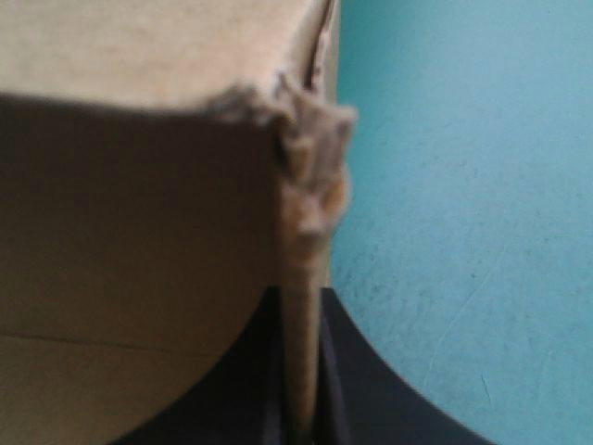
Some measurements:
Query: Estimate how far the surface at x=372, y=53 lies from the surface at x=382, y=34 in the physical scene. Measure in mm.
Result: 22 mm.
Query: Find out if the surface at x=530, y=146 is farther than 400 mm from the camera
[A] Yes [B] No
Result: [B]
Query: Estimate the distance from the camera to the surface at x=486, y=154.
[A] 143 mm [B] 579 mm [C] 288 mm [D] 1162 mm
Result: [C]
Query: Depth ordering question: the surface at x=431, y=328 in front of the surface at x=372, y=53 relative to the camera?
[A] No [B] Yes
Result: [B]
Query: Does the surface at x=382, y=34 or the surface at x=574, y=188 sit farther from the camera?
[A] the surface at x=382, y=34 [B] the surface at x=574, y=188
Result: [A]
